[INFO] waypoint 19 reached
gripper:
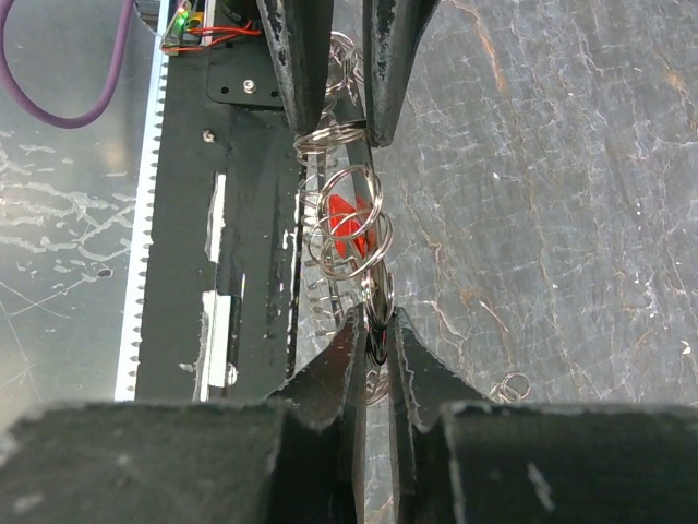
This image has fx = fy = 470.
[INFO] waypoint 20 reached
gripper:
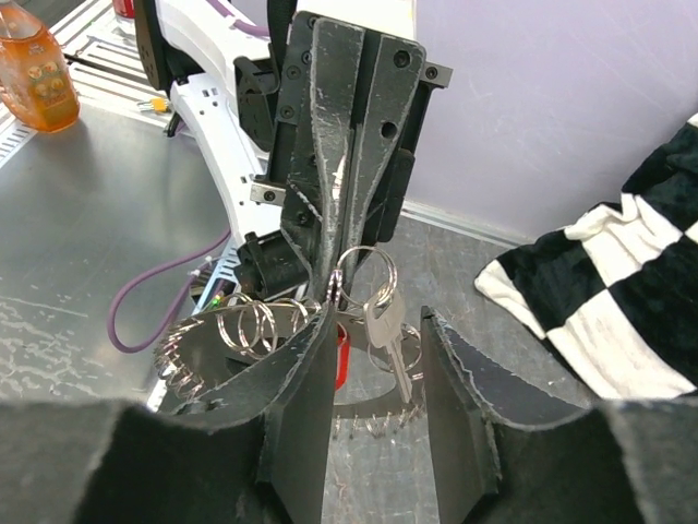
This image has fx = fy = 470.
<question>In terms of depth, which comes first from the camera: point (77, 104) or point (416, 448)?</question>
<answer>Point (416, 448), I think.</answer>
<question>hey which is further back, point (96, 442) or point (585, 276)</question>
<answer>Point (585, 276) lies farther out.</answer>
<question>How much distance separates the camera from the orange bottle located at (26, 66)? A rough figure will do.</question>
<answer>66 centimeters.</answer>
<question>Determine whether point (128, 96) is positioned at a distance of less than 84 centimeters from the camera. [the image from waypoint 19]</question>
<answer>Yes.</answer>
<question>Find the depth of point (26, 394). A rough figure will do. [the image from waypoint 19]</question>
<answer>Approximately 36 centimeters.</answer>
